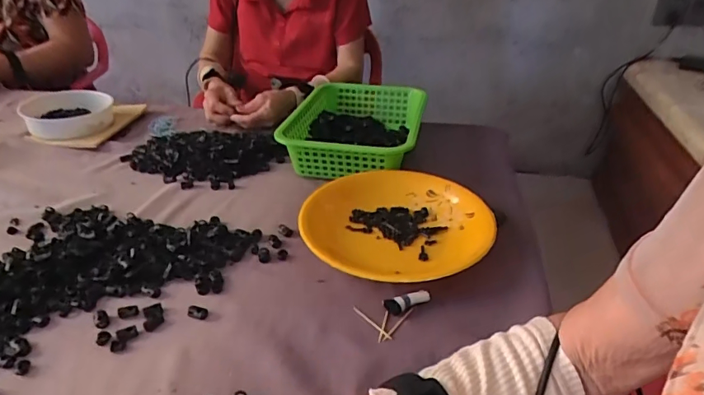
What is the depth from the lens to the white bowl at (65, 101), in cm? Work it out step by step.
Edges: (16, 111), (113, 103)
Actual span across the view ≈ 19.6 cm
Span in the image = sqrt((113 - 16)^2 + (111 - 103)^2) = 97 px
Focal length ≈ 470 px
Distance = focal length * actual span / span in the image = 470 * 19.6 / 97 = 95.0 cm
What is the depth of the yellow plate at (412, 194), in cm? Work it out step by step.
Edges: (297, 225), (496, 225)
Actual span across the view ≈ 26.0 cm
Span in the image = 496 - 297 = 199 px
Distance = focal length * actual span / span in the image = 470 * 26.0 / 199 = 61.4 cm
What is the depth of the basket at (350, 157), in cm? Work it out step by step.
Edges: (274, 132), (418, 137)
Actual span across the view ≈ 25.6 cm
Span in the image = sqrt((418 - 274)^2 + (137 - 132)^2) = 144 px
Distance = focal length * actual span / span in the image = 470 * 25.6 / 144 = 83.6 cm
